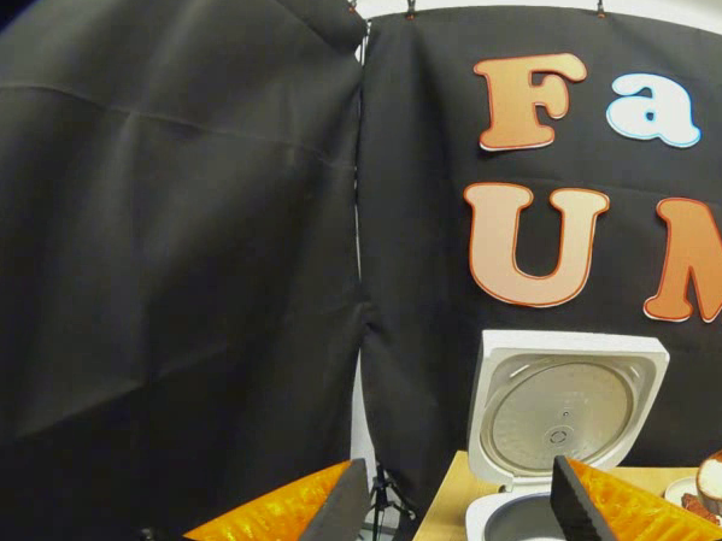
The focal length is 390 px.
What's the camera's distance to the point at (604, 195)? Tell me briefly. 28.3 in.
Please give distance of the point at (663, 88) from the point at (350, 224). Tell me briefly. Best guess: 35.7 in.
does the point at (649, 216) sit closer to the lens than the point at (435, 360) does Yep
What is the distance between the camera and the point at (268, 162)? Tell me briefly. About 27.2 in.
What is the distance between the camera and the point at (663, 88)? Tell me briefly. About 24.8 in.
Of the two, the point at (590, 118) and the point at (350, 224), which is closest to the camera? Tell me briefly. The point at (590, 118) is in front.
